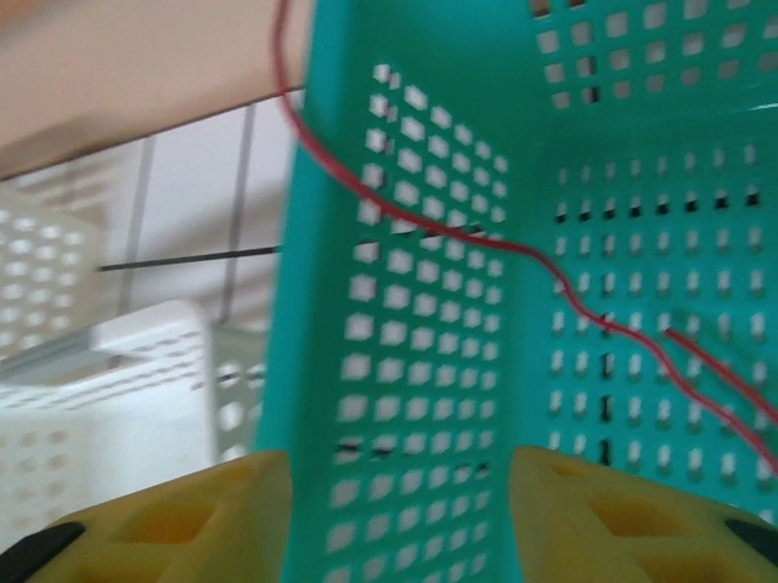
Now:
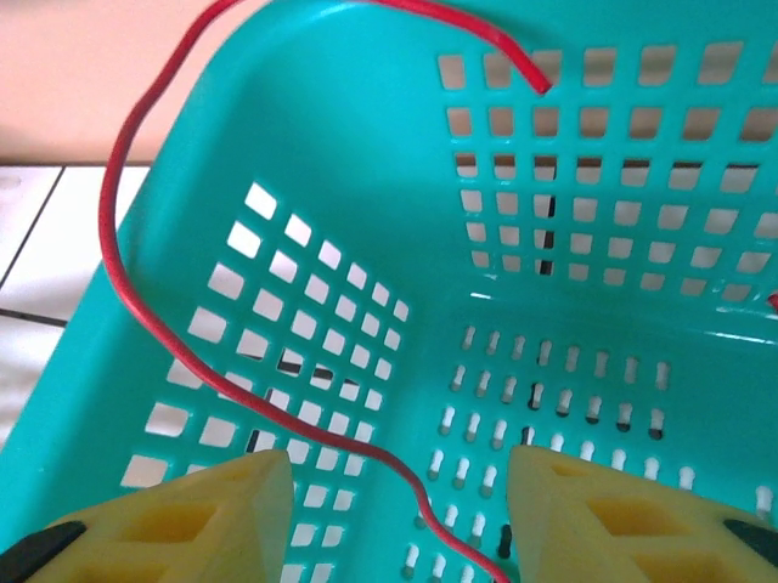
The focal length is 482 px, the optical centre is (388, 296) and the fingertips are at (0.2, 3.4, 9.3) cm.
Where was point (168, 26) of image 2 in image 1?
out of view
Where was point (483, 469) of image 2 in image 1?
[602, 277]
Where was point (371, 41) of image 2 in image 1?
out of view
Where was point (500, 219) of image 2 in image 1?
[576, 52]
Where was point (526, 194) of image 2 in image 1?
[599, 18]
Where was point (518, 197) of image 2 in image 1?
[591, 24]
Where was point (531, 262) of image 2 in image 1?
[609, 88]
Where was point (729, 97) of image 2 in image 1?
out of view
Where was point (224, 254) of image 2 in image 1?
[369, 120]
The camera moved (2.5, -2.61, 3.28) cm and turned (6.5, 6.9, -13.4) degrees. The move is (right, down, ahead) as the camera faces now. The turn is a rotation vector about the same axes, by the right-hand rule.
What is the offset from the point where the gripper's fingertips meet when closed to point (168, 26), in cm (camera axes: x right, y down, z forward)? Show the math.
Same point in image 1: out of view, so can't triangulate
Depth: about 18.6 cm
Right of the camera: about -8.6 cm
Down from the camera: about -10.6 cm
From the fingertips = (right, down, depth) - fingertips = (-8.6, -10.6, 18.6) - (0.2, 3.4, 9.3) = (-8.8, -14.0, 9.3) cm
Between the fingers? no
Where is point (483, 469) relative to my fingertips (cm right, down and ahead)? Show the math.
Same point in image 1: (602, 277)
Lens distortion: small
With the camera's turn undone = (602, 277) rotated by (-6.5, -6.9, 13.4) degrees = (530, 373)
Shift in y = 373 - 469 = -96 px
Pixels from centre = 373 - 296 = 77 px
Depth = (focal length * move down - pixels from centre * move ahead) / shift = (482 * (-2.61) - 77 * 3.28) / (-96) = (-1258.02 - 252.56) / (-96) = -1510.58 / (-96) = 15.7 cm
Right of the camera = (x - centre x) * depth / focal length = (483 - 388) * 15.7 / 482 = 3.1 cm
Down from the camera = (y - centre y) * depth / focal length = (469 - 296) * 15.7 / 482 = 5.6 cm
From the fingertips = (right, down, depth) - fingertips = (3.1, 5.6, 15.7) - (0.2, 3.4, 9.3) = (2.9, 2.2, 6.4) cm
Between the fingers? no
